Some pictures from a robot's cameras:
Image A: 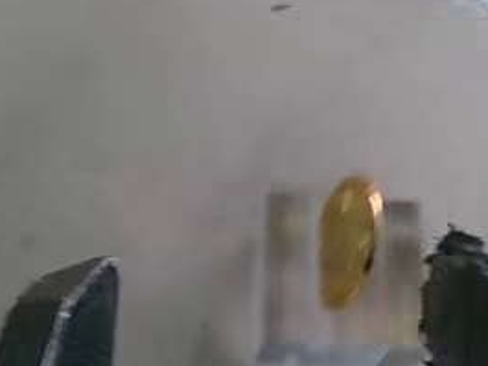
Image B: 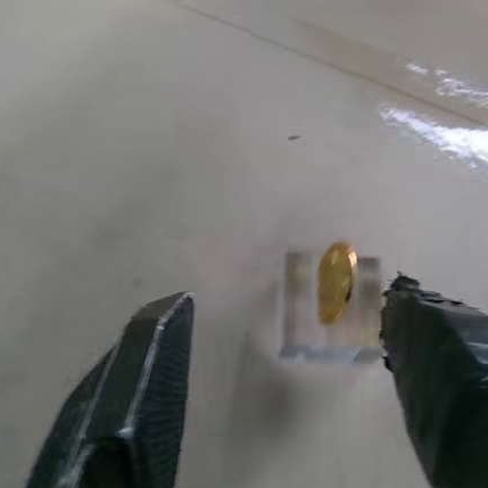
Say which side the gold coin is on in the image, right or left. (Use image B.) right
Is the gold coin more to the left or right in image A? right
